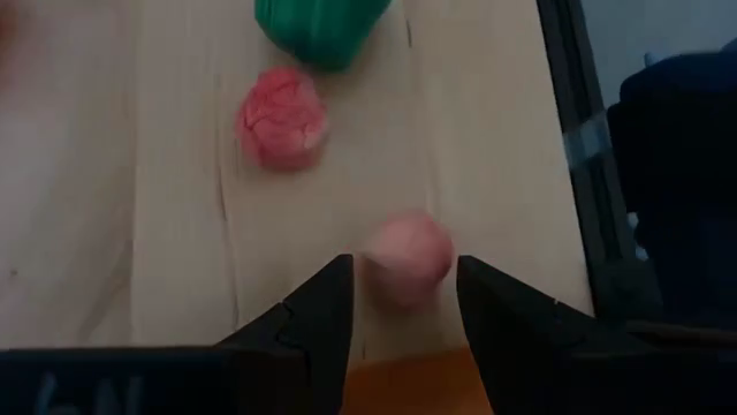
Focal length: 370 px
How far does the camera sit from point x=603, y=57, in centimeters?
That's 15.7 centimeters.
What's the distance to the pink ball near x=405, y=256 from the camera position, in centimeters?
The depth is 11.0 centimeters.
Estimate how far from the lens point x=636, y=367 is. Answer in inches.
Approximately 1.7 inches.
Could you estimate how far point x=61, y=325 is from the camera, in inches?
4.1 inches or so.
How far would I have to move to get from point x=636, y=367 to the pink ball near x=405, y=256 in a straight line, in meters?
Roughly 0.071 meters.
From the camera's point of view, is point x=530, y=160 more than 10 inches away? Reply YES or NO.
NO.
